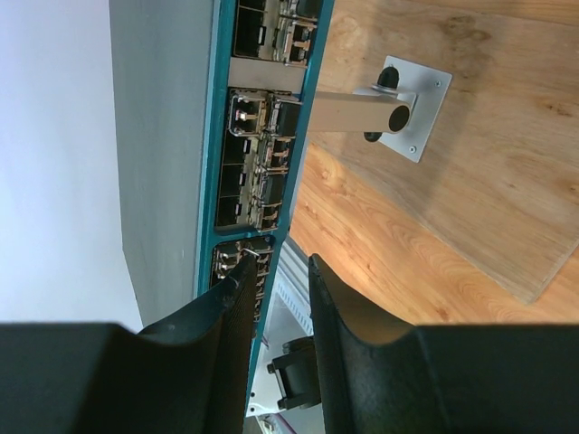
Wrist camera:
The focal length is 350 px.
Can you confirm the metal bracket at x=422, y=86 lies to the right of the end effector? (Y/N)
Y

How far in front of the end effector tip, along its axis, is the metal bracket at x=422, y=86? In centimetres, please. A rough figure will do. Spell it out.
twenty-nine centimetres

